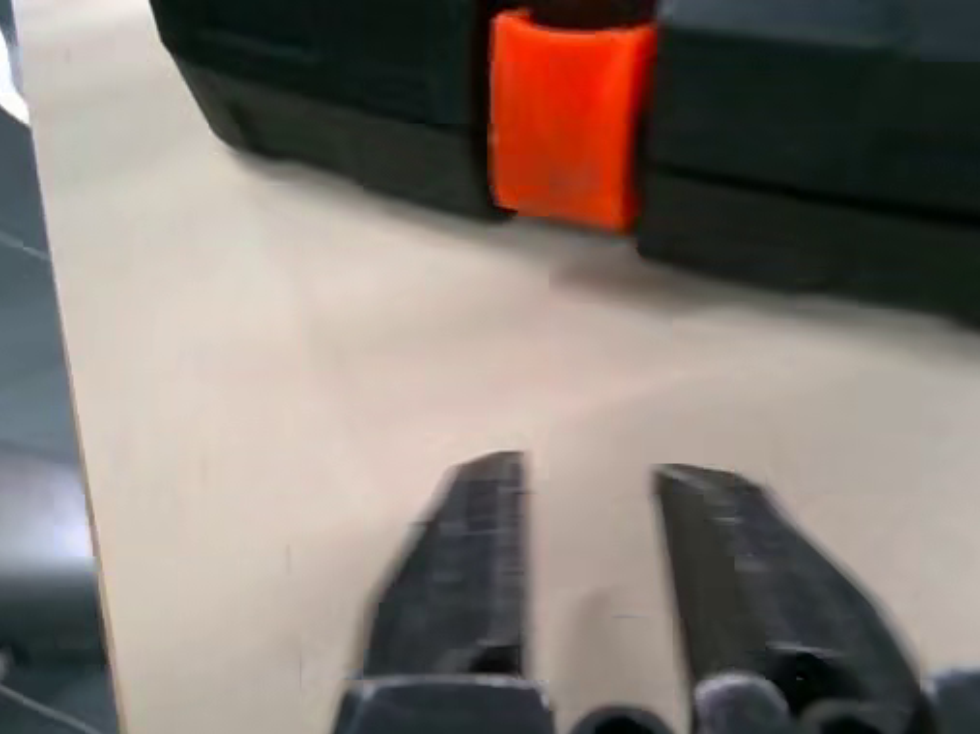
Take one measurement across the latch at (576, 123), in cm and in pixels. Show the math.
Real span: about 3.1 cm
Opposite edges: (490, 117), (637, 128)
Apparent span = sqrt((637 - 490)^2 + (128 - 117)^2) = 147 px
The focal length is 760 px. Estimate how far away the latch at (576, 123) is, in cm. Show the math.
Distance = focal length * real span / apparent span = 760 * 3.1 / 147 = 16.0 cm
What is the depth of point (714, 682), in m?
0.065
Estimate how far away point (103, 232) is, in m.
0.202
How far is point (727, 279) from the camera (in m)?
0.174
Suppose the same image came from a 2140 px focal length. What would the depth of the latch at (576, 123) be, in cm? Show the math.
Distance = focal length * real span / apparent span = 2140 * 3.1 / 147 = 45.1 cm
